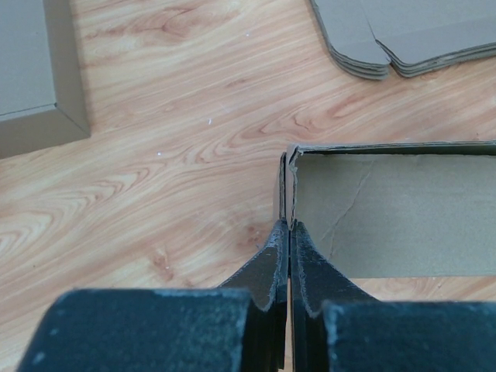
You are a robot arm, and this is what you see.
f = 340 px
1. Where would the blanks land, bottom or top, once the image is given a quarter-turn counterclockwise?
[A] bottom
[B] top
[B]
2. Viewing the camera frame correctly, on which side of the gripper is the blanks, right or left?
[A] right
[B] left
[A]
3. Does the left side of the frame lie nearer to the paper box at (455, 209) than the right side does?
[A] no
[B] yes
[A]
